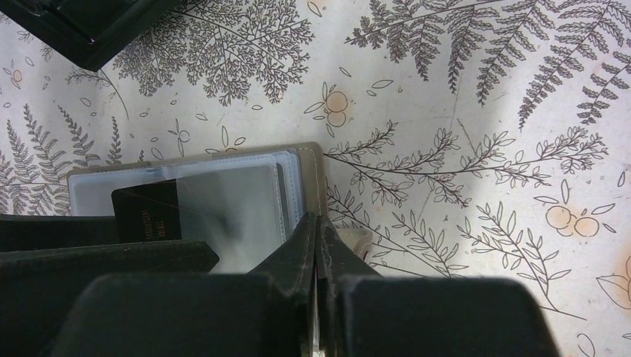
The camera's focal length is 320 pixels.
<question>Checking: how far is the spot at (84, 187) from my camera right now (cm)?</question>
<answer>19.1 centimeters</answer>
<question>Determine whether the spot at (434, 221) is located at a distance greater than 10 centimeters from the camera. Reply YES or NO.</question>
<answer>YES</answer>
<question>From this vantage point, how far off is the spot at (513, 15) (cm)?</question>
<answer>12.8 centimeters</answer>
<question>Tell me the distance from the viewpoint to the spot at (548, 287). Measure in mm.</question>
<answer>133 millimeters</answer>
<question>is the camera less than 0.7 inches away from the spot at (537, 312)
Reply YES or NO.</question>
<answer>NO</answer>
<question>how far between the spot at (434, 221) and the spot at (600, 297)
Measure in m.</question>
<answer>0.070 meters</answer>
